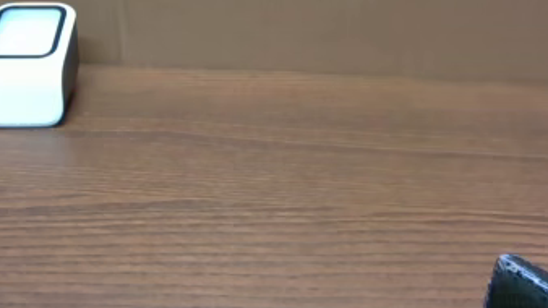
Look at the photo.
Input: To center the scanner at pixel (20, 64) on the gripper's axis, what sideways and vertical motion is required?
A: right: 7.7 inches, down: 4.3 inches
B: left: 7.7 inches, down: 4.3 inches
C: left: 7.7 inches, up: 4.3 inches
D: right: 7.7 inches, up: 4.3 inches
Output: B: left: 7.7 inches, down: 4.3 inches
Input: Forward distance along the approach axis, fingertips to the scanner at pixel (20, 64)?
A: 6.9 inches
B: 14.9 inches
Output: B: 14.9 inches
